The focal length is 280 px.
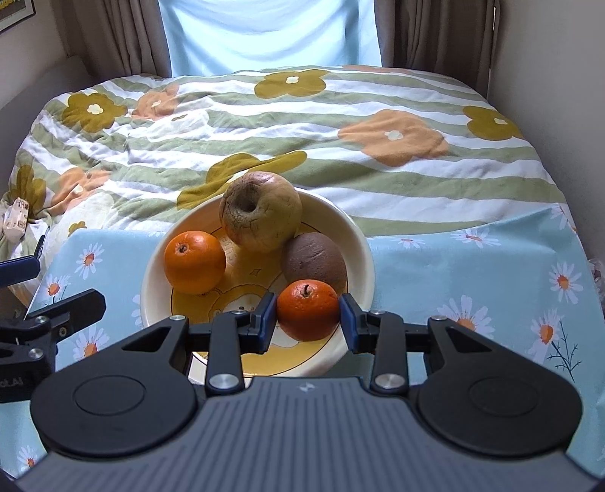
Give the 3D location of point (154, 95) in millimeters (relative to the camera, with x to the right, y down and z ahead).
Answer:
(-664, -602, 1009)

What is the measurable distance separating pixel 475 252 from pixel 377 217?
27.9 cm

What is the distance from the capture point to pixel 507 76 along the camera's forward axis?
0.813 metres

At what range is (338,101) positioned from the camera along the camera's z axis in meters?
0.809

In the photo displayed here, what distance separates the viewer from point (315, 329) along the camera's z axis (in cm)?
12.3

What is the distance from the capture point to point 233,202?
22.9 cm

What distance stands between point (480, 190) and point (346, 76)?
65.0 centimetres

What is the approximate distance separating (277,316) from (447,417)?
0.318 ft

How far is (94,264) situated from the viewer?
0.277 metres

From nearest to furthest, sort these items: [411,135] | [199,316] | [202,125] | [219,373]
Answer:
1. [219,373]
2. [199,316]
3. [411,135]
4. [202,125]

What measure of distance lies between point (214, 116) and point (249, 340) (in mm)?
879

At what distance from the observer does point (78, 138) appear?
0.779 m

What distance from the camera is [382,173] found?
1.936ft

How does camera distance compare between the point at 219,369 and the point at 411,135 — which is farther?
the point at 411,135

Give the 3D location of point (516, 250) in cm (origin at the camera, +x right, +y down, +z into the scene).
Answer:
(23.1, 2.0, 24.5)

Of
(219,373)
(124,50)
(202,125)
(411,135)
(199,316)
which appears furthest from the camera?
(124,50)

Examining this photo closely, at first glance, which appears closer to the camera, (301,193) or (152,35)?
(301,193)

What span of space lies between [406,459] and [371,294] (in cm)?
16.7

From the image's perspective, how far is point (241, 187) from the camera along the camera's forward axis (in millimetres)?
230

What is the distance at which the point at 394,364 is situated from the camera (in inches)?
2.53

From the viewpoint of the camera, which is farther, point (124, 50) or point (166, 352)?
point (124, 50)

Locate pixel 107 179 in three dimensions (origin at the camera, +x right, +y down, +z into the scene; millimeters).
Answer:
(-617, -163, 713)

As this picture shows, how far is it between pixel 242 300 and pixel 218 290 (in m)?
0.025
